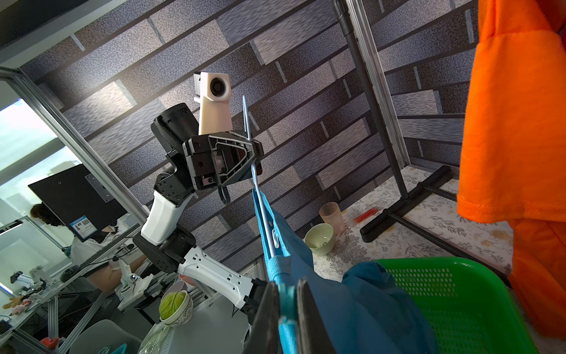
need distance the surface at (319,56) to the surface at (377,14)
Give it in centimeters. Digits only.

21.9

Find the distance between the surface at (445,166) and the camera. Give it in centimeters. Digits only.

70.5

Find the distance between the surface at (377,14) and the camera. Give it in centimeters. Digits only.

67.0

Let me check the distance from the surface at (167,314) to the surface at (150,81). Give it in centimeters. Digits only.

78.6

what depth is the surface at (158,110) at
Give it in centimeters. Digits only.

65.5

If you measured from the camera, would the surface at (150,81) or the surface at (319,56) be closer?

surface at (150,81)

